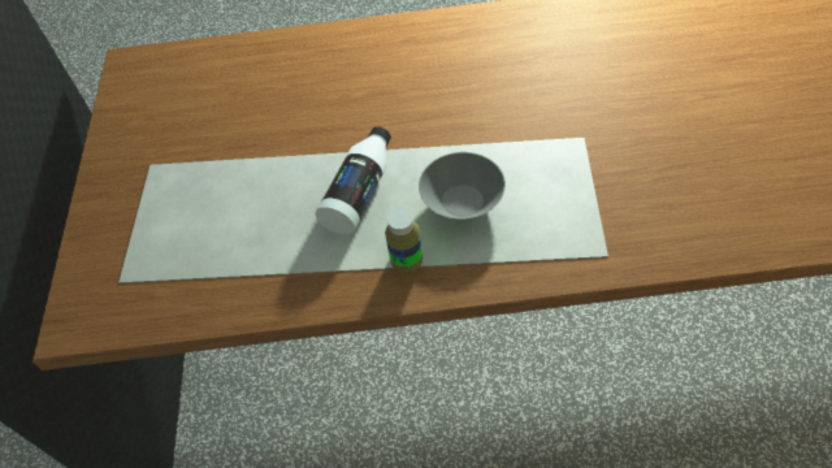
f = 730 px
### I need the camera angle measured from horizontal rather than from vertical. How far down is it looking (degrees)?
54

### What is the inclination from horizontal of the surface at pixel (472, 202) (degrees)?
0

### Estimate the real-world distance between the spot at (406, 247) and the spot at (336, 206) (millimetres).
113

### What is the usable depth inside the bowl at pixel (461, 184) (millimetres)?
35

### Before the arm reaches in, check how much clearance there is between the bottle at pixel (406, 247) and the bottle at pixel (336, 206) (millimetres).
52

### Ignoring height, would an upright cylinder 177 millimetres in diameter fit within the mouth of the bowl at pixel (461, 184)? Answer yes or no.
No

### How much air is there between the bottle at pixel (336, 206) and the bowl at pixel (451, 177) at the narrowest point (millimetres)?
57

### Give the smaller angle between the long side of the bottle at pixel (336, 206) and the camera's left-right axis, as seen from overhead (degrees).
70

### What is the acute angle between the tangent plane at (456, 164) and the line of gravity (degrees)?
37

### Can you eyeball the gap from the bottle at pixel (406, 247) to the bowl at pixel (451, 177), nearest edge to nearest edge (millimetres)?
38

